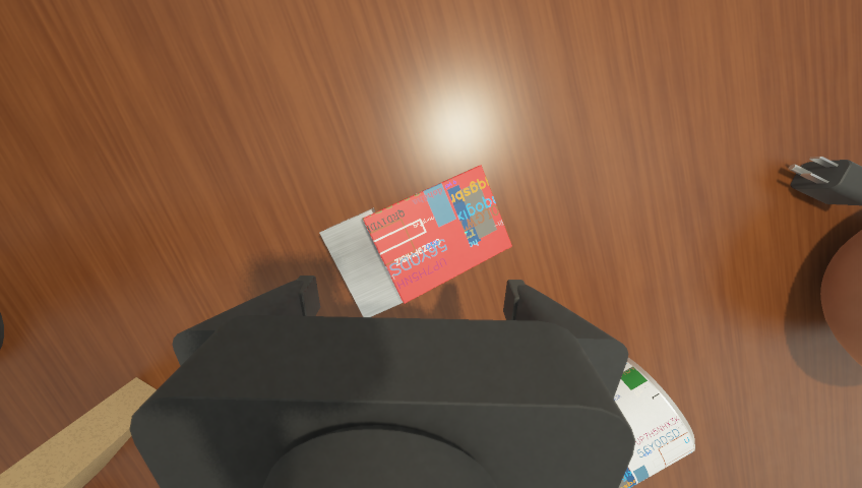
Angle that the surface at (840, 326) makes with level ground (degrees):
60
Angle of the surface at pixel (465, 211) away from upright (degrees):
78
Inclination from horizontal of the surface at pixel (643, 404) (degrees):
46
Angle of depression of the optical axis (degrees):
78
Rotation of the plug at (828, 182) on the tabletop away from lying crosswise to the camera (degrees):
21
